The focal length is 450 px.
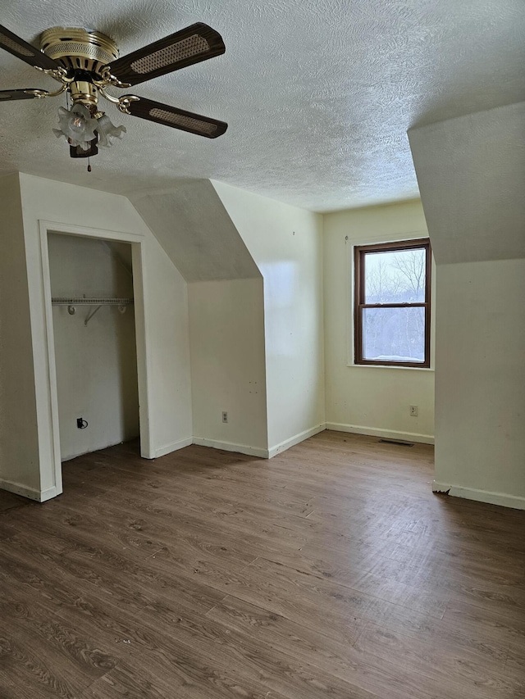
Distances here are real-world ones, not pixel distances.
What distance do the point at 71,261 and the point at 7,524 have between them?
246 cm

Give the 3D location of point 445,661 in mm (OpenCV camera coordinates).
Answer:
(735, 1252, 1809)

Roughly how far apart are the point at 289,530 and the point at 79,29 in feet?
9.03

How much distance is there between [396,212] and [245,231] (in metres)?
1.67

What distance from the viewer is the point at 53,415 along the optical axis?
3457 mm

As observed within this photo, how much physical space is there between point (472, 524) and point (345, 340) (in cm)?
250

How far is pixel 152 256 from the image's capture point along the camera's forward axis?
427 centimetres

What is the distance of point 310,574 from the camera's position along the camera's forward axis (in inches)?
95.0

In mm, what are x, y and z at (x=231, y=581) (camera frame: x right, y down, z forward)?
(-162, 1221, 2375)

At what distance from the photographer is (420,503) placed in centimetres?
322

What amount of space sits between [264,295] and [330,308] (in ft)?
3.98

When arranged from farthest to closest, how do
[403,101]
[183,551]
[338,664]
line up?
1. [183,551]
2. [403,101]
3. [338,664]

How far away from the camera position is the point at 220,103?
2170 mm

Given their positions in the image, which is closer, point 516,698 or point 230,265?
point 516,698

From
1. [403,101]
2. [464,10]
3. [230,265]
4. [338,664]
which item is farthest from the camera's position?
[230,265]

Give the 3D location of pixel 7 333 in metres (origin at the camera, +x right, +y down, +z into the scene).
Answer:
(-1.96, -0.13, 3.47)

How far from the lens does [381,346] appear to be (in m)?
4.89

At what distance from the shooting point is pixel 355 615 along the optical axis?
2.10 meters

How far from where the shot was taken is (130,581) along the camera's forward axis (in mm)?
2395

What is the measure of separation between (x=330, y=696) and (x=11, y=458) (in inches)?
118

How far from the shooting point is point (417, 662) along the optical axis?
1.81 m

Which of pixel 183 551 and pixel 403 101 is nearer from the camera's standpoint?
pixel 403 101

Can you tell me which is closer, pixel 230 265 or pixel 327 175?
pixel 327 175
